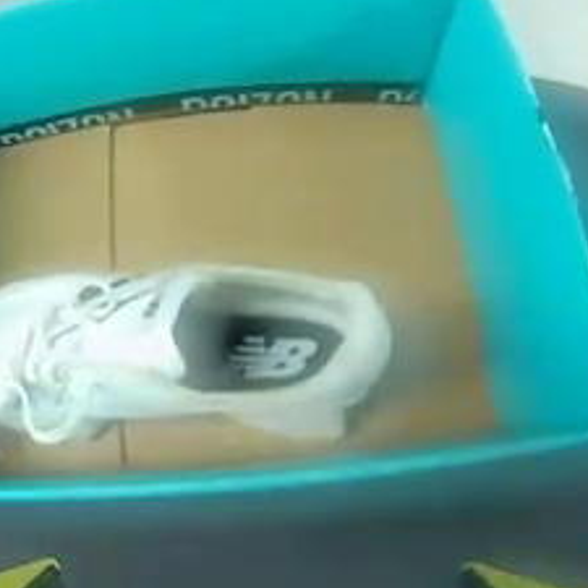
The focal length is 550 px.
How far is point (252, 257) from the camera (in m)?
0.382
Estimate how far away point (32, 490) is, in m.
0.212
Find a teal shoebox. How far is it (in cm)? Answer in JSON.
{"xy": [228, 37], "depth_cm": 31.8}
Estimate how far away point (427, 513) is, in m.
0.356
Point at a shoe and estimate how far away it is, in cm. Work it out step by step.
Location: (56, 359)
Endpoints: (161, 273), (164, 417)
Span in pixels = sqrt((164 - 161)^2 + (417 - 273)^2) = 144 px
Physical span: about 7.1 cm
Depth = focal length * physical span / span in pixels = 550 * 7.1 / 144 = 27.1 cm
